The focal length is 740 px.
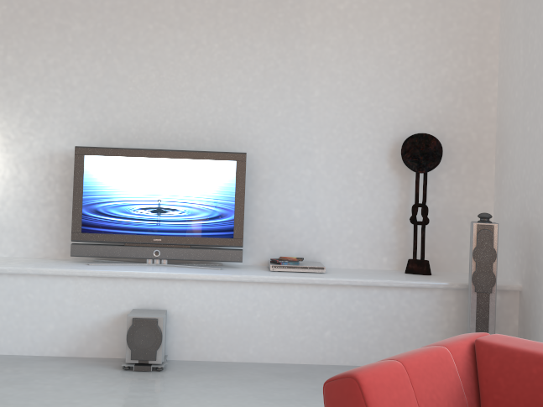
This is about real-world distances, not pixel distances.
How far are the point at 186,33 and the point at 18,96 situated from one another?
1469 millimetres

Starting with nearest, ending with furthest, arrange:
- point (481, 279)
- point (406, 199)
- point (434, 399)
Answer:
1. point (434, 399)
2. point (481, 279)
3. point (406, 199)

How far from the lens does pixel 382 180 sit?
6.20 meters

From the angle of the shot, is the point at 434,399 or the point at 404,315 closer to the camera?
the point at 434,399

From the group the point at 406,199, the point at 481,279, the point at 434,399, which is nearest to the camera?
the point at 434,399

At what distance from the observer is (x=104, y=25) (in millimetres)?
6029

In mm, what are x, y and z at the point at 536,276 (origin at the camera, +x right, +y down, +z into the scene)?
(1879, 514, 5369)

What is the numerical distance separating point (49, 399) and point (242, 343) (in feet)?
5.15

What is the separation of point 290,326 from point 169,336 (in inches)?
35.7

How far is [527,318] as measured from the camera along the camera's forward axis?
18.1ft

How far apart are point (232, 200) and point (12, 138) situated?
1885mm

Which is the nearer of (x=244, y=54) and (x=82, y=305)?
(x=82, y=305)

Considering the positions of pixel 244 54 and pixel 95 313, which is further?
pixel 244 54

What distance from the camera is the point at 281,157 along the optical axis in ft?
20.2

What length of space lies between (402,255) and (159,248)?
2.01 m

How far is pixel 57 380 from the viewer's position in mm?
4893

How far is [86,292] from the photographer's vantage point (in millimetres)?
5510

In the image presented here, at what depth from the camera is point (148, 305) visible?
18.2 ft

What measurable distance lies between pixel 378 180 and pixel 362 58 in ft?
3.37

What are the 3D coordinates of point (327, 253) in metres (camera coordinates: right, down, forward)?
(0.46, 0.41, 6.20)

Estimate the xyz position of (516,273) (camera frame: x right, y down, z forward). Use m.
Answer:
(1.86, 0.53, 5.74)

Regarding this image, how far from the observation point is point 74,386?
15.7ft

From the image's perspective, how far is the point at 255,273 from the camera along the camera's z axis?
5.67m
